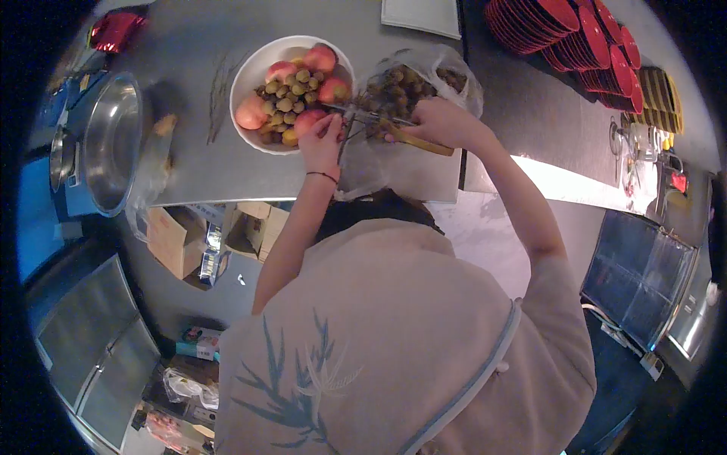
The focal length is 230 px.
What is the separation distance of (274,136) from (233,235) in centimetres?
86.7

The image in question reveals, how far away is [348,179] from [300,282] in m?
0.243

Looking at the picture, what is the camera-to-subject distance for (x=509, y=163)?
0.264 m

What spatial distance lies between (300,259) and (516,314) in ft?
0.934

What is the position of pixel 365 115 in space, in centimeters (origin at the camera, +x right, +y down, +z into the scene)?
(-1.3, -19.8, 38.0)

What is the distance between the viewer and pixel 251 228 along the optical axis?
1.193 m

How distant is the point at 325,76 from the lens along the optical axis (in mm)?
354

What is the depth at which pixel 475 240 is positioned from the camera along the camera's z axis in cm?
147.7

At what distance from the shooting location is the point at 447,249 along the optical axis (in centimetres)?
34.8

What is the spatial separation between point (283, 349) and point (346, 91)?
39.9cm

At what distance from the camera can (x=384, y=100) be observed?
15.26 inches

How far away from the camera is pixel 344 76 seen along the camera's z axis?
36.2 cm

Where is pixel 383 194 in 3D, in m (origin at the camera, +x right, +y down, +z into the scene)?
(0.023, -0.068, 0.479)

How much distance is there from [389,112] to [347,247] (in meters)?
0.276

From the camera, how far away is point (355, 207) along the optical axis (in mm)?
485

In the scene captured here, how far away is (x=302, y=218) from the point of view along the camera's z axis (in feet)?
1.062

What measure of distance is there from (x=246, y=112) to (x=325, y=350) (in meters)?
0.409

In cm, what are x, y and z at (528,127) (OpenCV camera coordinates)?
(42.6, -27.6, 49.2)
